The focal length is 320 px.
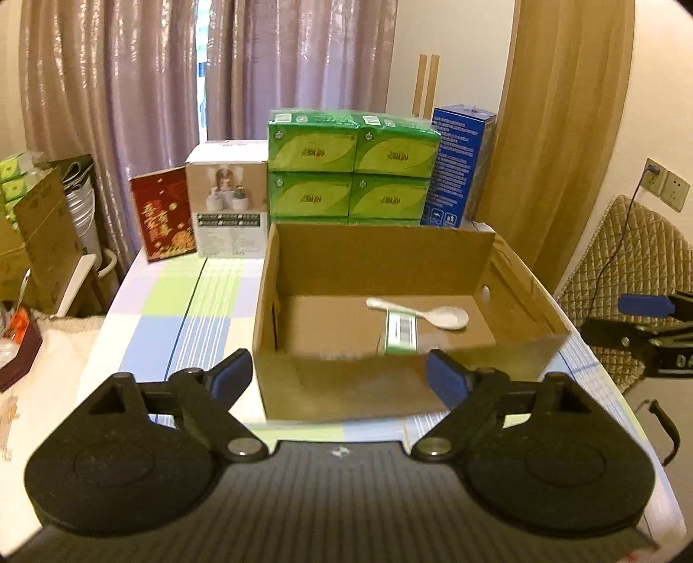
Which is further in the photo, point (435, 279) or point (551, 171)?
point (551, 171)

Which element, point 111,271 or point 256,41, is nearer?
point 256,41

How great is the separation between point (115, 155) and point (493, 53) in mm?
1527

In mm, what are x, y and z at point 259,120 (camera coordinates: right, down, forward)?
(-353, -677, 1272)

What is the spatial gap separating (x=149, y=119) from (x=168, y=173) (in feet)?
3.51

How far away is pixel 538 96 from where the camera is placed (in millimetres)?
578

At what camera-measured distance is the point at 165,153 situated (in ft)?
4.14

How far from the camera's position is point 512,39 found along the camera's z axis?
19.50 inches

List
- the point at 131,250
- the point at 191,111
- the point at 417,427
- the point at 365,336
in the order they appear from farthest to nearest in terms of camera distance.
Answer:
1. the point at 131,250
2. the point at 191,111
3. the point at 365,336
4. the point at 417,427

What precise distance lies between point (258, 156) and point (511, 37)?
61.2 centimetres

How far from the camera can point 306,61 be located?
1.16 metres

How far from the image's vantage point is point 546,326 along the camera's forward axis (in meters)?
0.34

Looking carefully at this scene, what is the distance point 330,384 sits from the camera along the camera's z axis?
0.934 ft

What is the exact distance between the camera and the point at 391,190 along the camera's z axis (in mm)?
523

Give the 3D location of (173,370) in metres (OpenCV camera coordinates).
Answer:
(-0.216, 0.123, 0.366)

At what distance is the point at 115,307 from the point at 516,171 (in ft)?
2.97

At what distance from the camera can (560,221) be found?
2.749ft

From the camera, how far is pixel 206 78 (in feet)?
3.55

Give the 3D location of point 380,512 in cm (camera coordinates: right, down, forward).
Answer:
(0.6, 3.8, 4.1)

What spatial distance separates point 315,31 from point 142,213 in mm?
1129

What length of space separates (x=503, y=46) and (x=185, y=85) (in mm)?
1211

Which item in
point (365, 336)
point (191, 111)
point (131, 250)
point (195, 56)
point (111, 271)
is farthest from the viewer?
point (131, 250)
